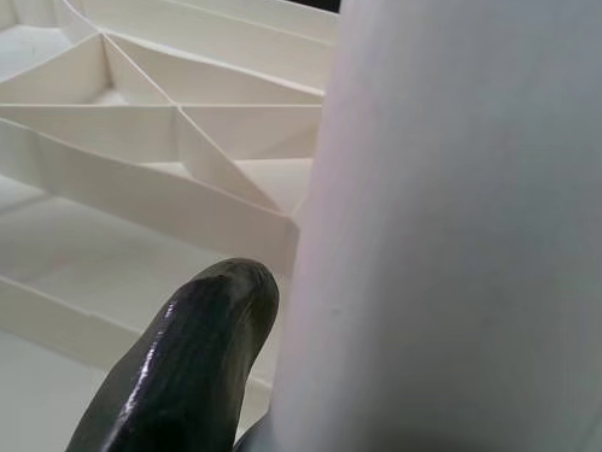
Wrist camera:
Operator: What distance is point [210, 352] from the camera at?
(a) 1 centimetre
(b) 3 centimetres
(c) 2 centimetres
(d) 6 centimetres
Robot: d
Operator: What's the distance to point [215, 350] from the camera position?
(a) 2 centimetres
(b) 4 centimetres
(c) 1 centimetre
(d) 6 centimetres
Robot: d
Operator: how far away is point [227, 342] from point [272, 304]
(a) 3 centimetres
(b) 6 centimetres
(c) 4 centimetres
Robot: a
